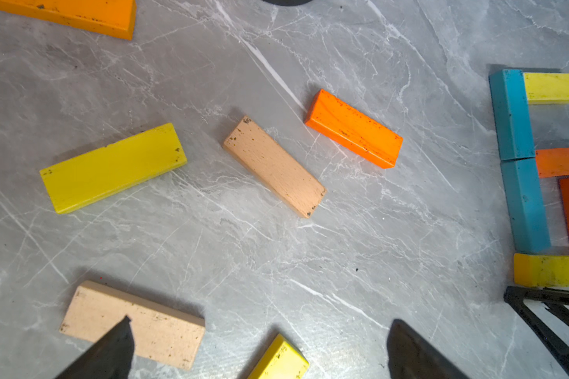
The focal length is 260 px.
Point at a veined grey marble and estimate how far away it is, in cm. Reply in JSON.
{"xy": [423, 240], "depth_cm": 25.4}
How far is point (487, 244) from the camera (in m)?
0.27
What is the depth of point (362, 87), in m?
0.25
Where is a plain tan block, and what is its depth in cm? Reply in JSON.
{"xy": [157, 334], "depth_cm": 17.9}
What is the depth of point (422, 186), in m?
0.26
